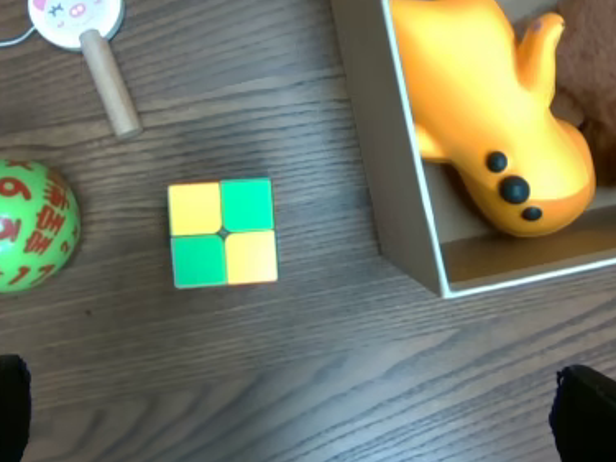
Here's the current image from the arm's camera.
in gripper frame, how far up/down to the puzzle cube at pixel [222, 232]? down 5.6 cm
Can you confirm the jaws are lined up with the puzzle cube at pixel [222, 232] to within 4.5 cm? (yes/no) no
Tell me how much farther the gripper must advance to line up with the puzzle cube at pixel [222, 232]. around 14.9 cm
